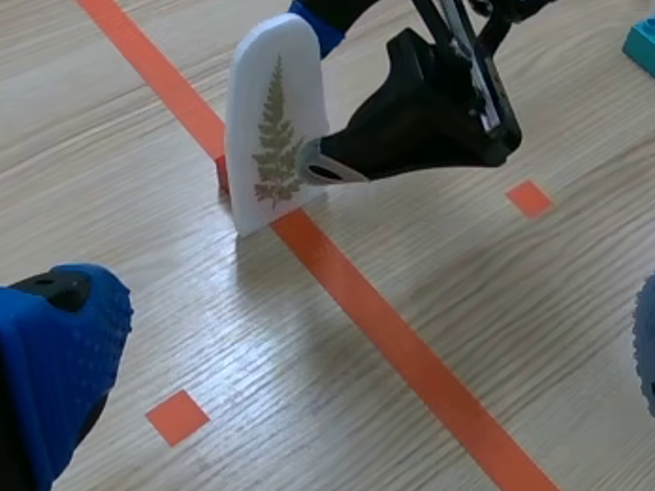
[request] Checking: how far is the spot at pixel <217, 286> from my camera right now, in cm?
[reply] 35.9 cm
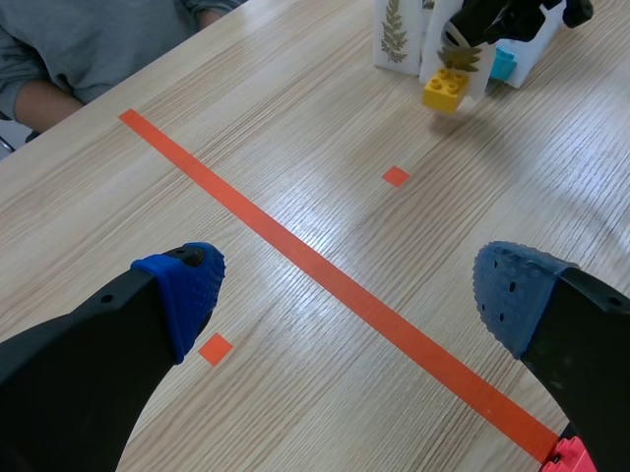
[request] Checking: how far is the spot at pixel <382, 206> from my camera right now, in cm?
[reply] 34.5 cm
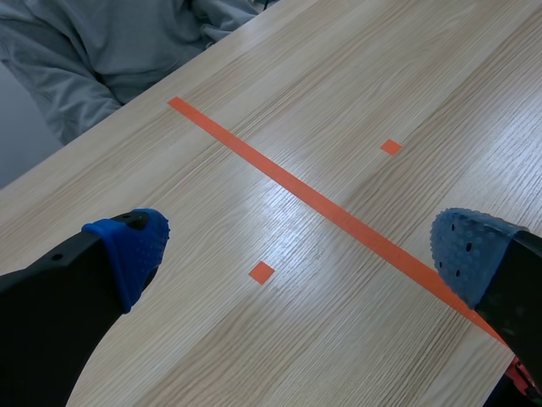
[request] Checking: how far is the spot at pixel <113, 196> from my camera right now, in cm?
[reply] 44.3 cm
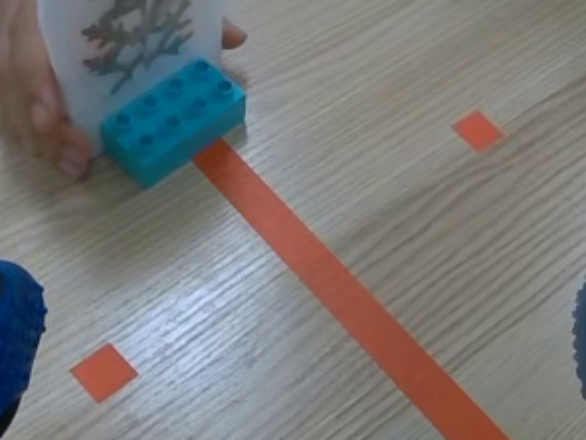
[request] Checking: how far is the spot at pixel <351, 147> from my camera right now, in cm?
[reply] 38.7 cm
